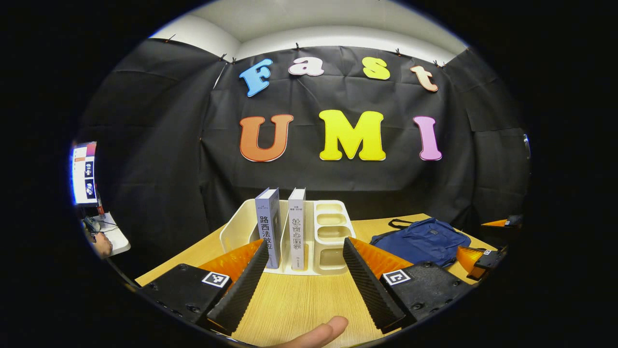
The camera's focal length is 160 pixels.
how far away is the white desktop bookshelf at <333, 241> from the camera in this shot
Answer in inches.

Its depth is about 12.5 in.

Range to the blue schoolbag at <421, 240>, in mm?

It's 356 mm away.

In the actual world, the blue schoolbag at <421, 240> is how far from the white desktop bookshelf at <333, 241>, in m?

approx 0.314 m

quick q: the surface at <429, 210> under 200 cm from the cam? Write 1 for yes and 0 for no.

1

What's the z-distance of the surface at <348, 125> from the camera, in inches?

Maybe 29.0 in.

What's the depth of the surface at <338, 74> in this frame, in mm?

The camera is 744 mm from the surface at <338, 74>.

